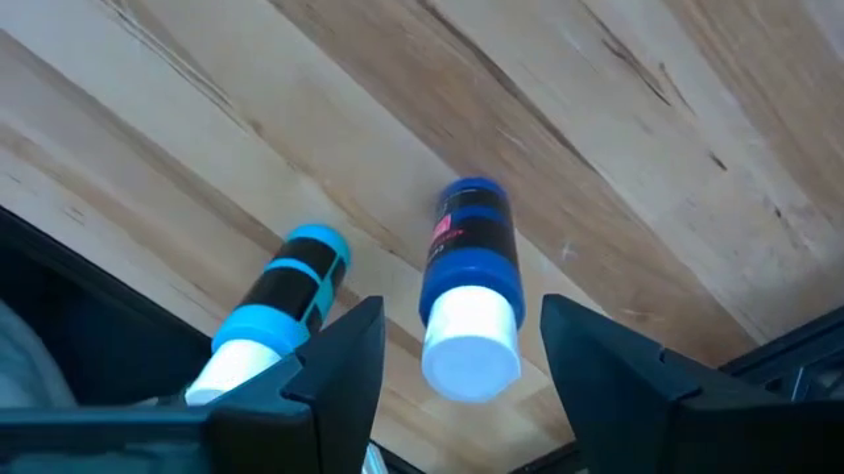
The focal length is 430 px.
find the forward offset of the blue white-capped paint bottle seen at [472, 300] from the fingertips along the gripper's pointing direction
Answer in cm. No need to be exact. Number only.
1
